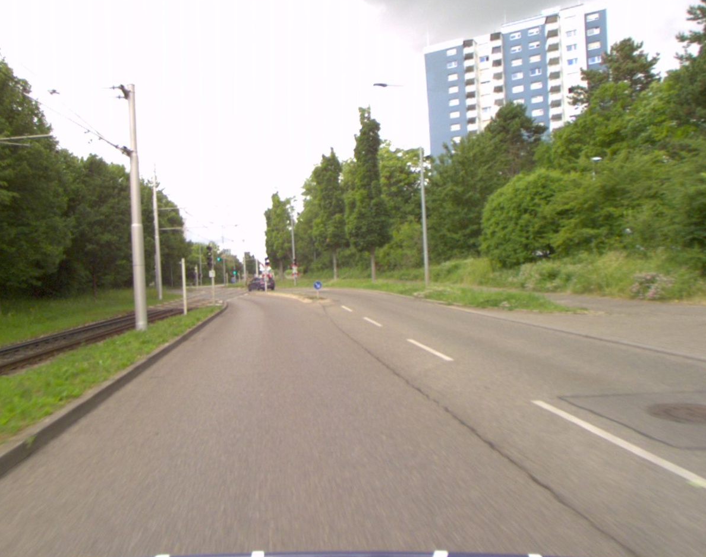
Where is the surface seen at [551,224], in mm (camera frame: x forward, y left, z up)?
(28662, -9253, 2644)

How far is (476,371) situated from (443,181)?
118 feet

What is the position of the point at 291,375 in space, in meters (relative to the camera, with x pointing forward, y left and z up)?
(8.75, 1.09, -1.58)

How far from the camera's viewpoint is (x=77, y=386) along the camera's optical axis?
7311mm

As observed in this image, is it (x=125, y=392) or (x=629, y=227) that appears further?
(x=629, y=227)

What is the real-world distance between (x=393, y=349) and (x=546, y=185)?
20.2m

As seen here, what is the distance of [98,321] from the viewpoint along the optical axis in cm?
2291

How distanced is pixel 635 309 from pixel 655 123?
31.7 metres

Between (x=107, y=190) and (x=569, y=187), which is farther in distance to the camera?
(x=107, y=190)

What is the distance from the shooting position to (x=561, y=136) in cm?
4967

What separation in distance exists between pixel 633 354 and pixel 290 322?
10.6 metres

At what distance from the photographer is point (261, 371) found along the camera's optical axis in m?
9.25

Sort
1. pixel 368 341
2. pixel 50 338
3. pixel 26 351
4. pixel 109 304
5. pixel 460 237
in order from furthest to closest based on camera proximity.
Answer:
pixel 460 237 → pixel 109 304 → pixel 50 338 → pixel 26 351 → pixel 368 341

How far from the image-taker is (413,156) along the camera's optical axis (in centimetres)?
5347

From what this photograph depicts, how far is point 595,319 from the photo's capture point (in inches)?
600

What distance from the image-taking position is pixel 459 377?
28.1ft

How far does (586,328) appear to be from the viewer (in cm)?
1367

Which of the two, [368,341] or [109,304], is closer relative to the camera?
[368,341]

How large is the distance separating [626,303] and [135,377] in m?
15.8

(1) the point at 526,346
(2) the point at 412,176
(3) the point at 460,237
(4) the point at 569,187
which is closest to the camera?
(1) the point at 526,346

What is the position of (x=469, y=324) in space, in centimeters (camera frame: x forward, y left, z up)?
(1579, -300, -128)

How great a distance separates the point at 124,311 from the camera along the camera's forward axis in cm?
2795

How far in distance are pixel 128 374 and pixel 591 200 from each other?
73.1ft
